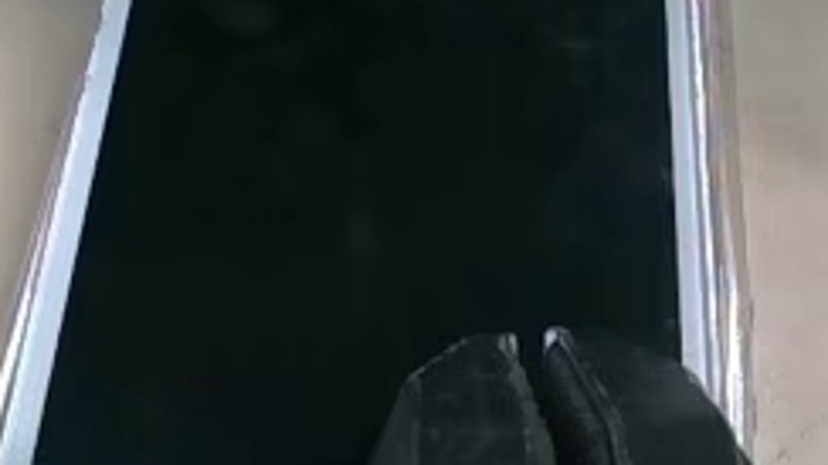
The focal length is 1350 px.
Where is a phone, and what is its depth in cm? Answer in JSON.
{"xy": [391, 113], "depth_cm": 12.4}
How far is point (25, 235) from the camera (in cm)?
12.5
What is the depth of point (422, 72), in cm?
12.6
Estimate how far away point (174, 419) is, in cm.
10.5
